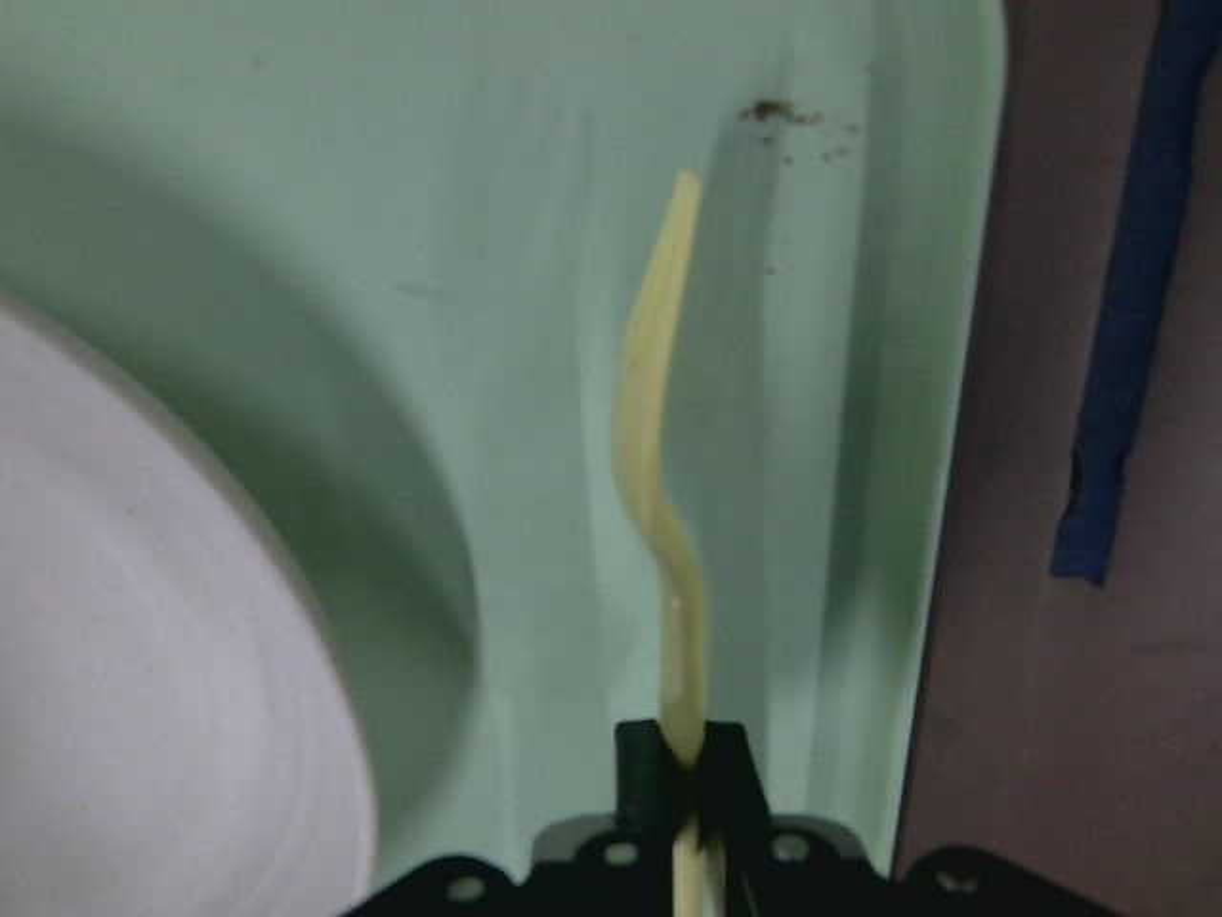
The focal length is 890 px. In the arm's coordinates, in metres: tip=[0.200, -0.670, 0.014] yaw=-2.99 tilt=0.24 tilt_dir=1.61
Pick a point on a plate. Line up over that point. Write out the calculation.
Plate: at (184, 774)
Going straight down, the gripper lands at: (680, 780)
Error right in the picture ~ -0.098 m
Error up in the picture ~ -0.008 m
Picture right, in the arm's axes = (cos(yaw), sin(yaw)) = (cos(-2.99), sin(-2.99)) = (-0.989, -0.151)
Picture up, in the arm's axes = (-sin(yaw), cos(yaw)) = (0.151, -0.989)
Move = error right * picture right + error up * picture up = -0.098 * (-0.989, -0.151) + (-0.008) * (0.151, -0.989) = (0.096, 0.023) m
Target = tip + move = (0.200, -0.670) + (0.096, 0.023) = (0.296, -0.647) m
Distance to move = sqrt(0.096**2 + 0.023**2) = 0.099 m
Lined up already (within 0.02 m)? 0.099 >= 0.02, so no
